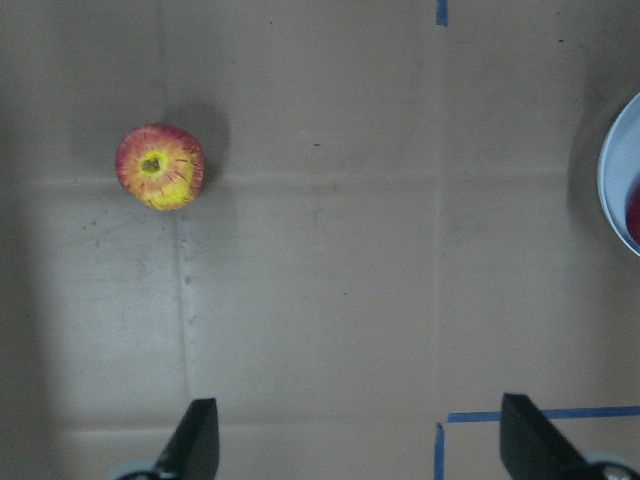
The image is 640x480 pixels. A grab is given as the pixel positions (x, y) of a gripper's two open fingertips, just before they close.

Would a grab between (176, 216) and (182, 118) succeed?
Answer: Yes

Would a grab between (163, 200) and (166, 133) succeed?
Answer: No

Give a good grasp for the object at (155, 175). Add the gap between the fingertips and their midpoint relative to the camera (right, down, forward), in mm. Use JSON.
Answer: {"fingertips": [[162, 219], [167, 112]], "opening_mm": 89, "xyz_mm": [-135, -59, 387]}

